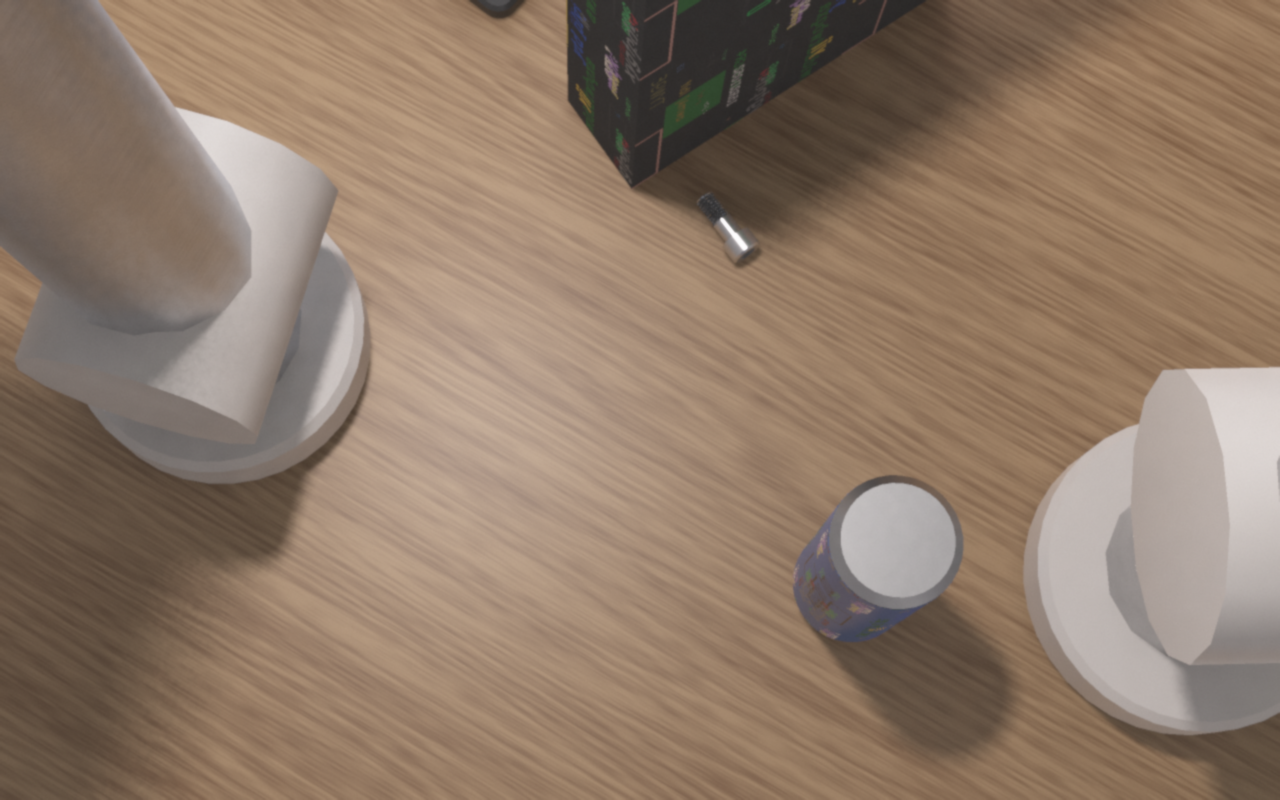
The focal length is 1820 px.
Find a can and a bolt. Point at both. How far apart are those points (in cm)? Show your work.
Can: at (878, 558), depth ~ 70.5 cm
Bolt: at (728, 229), depth ~ 86.3 cm
Gap in the image plane ~ 15.1 cm
Depth gap = 86.3 - 70.5 = 15.8 cm
Total distance = sqrt(gap in the image plane**2 + depth gap**2) = sqrt(15.1**2 + 15.8**2) = 21.9 cm
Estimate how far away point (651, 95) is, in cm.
77.6
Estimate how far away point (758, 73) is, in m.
0.841
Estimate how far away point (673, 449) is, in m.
0.850
